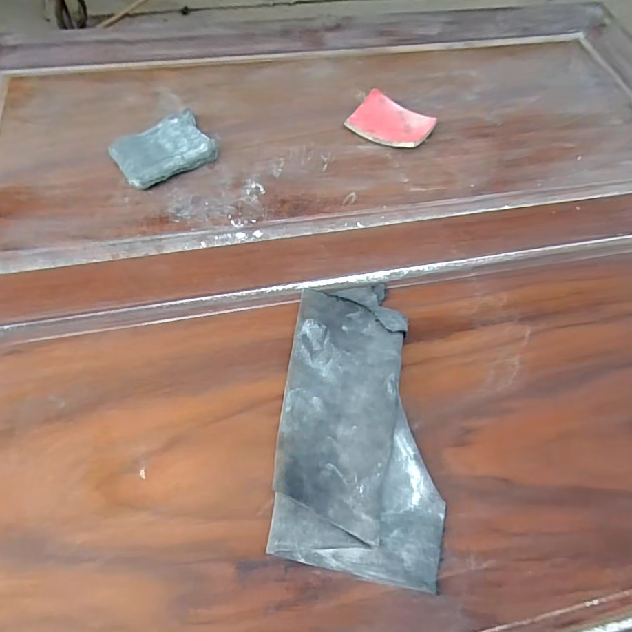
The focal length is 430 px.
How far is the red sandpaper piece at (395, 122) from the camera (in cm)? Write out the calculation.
Edges: (357, 107), (424, 140)
True span ≈ 9.8 cm
Span in the image = √((424 − 357)² + (140 − 107)²) = 75 px
Distance from the camera = focal length × true span / span in the image = 430 × 9.8 / 75 = 56.2 cm
